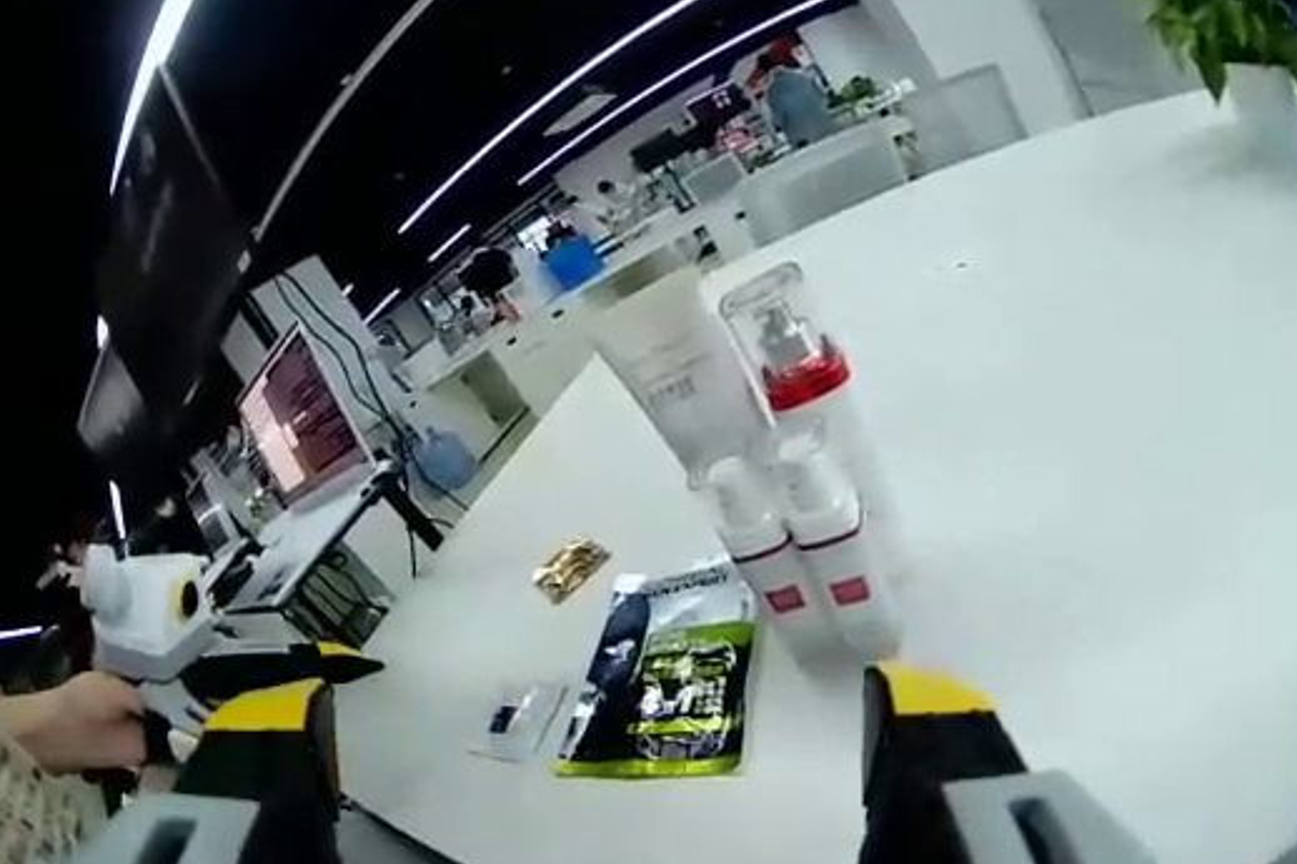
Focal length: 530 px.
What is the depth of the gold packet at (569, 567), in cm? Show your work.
True span ≈ 6.6 cm
Opposite edges: (543, 594), (597, 541)
Apparent span = √((597 − 543)² + (594 − 541)²) = 76 px
Distance from the camera = focal length × true span ÷ apparent span = 530 × 6.6 ÷ 76 = 46.0 cm
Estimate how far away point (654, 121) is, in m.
4.559
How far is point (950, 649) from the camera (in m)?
0.183
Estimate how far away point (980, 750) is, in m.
0.060
